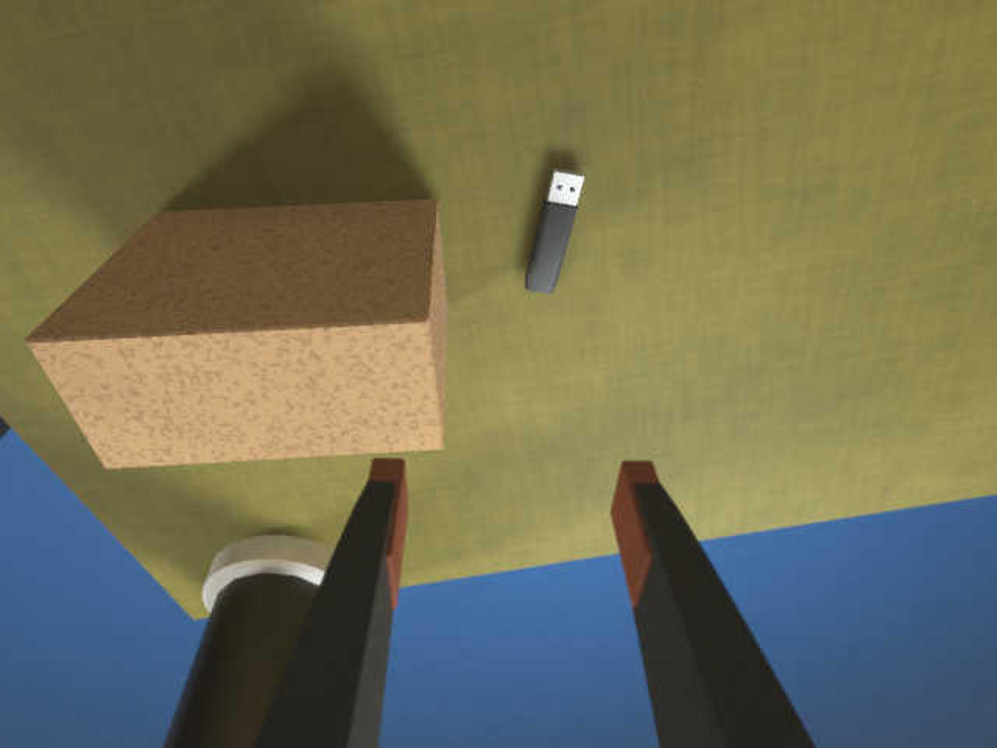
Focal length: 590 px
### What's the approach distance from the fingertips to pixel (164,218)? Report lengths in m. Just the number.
0.121

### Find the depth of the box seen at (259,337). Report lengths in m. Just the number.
0.162

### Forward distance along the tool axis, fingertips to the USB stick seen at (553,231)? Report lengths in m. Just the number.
0.126

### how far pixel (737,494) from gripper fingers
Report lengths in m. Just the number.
0.260

